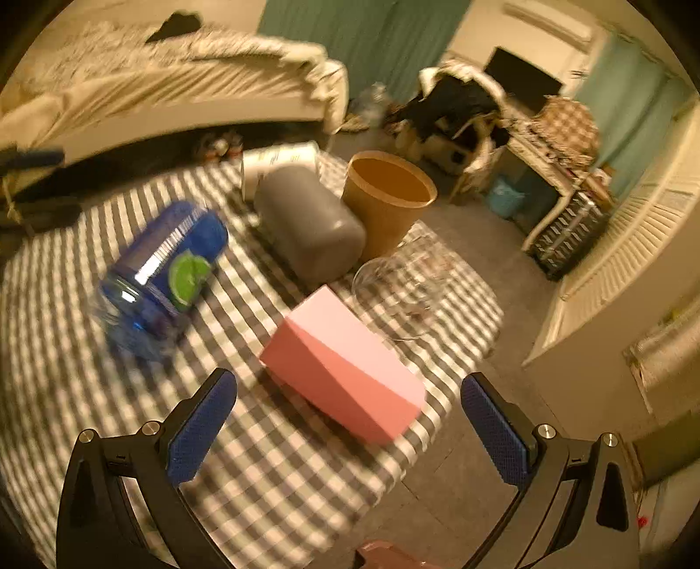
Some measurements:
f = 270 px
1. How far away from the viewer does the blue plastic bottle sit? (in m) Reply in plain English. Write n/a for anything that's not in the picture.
Roughly 0.135m from the viewpoint.
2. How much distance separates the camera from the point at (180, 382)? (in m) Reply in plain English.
0.155m from the camera.
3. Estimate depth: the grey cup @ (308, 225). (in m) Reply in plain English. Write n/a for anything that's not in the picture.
Maybe 0.203m.
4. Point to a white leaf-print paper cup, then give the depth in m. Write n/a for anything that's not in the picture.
(280, 159), 0.257m
